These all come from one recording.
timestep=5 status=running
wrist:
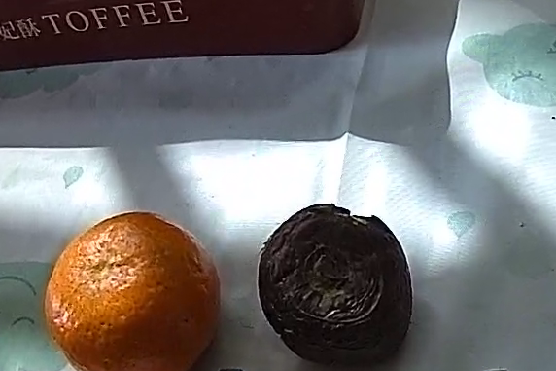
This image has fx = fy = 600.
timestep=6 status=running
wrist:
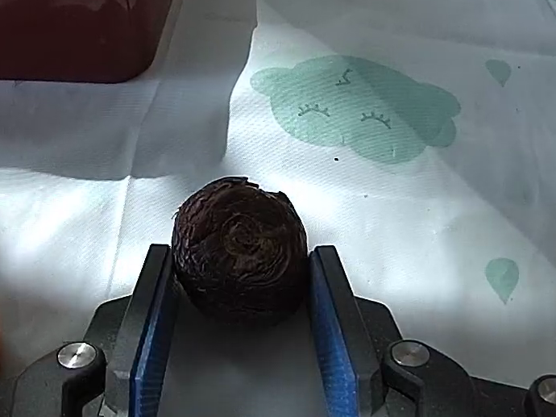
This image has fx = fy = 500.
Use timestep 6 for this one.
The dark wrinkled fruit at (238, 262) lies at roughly 0.109 metres from the camera.
